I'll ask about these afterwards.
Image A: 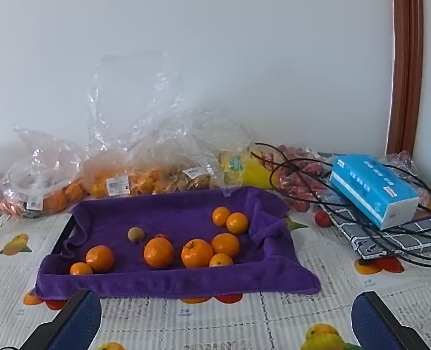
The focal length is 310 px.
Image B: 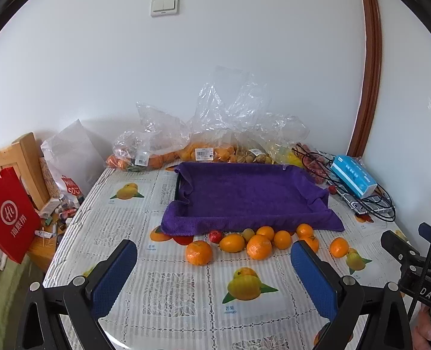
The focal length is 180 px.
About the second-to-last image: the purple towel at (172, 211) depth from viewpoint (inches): 21.4
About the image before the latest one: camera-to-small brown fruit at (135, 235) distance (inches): 18.4
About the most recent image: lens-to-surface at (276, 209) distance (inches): 15.5
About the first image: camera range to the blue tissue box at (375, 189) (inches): 17.4
